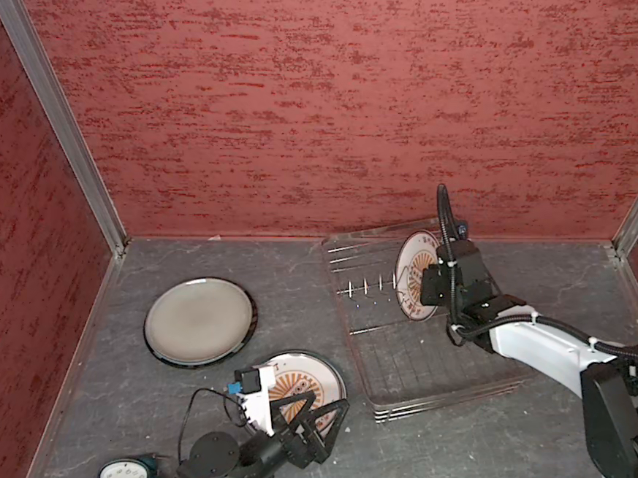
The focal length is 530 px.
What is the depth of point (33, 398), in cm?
95.7
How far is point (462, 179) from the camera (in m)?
1.148
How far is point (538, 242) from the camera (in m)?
1.259
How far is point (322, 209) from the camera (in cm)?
121.3
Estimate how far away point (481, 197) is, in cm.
118.6
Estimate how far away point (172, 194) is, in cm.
118.5
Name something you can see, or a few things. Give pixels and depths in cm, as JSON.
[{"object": "plain cream white plate", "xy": [196, 322], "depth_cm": 105.7}, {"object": "dark striped rim plate", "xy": [195, 322], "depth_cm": 105.5}]
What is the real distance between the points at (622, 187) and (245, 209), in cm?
84.4
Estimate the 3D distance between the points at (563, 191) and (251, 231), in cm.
72.6
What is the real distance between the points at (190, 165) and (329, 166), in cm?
29.5
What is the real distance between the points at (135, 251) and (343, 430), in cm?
65.7
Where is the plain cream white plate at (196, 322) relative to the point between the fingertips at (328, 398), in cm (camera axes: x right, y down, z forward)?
-27.3, -9.4, 28.5
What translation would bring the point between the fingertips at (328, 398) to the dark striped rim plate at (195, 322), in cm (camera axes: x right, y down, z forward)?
-27.6, -9.3, 28.3
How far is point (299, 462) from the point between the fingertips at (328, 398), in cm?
11.1
